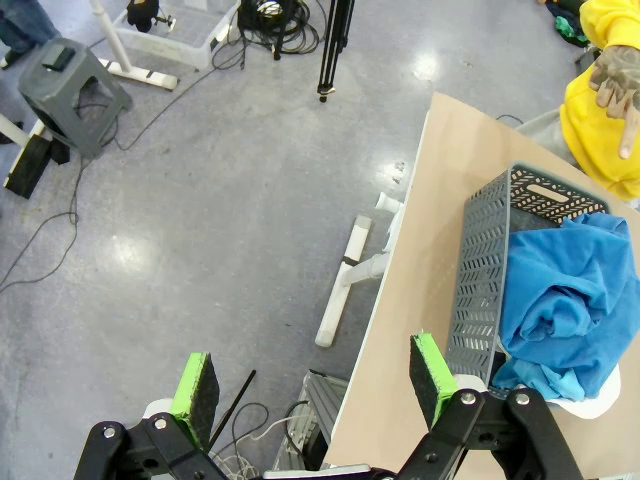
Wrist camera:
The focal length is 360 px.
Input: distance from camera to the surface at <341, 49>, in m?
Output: Around 1.529 m
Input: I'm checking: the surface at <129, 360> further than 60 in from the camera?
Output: No
